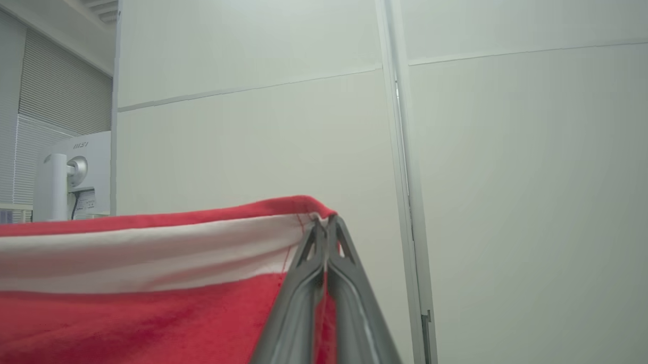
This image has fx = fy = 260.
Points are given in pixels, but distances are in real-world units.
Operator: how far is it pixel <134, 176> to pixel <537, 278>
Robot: 1.30 m
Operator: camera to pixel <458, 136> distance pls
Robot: 0.79 m
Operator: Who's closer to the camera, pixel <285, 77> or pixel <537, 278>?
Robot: pixel <537, 278>
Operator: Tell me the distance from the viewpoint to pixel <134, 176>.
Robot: 0.92 m
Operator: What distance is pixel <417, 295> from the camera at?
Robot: 0.72 m
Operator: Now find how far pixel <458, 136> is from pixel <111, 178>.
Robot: 1.16 m
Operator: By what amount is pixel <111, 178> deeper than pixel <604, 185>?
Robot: 0.21 m
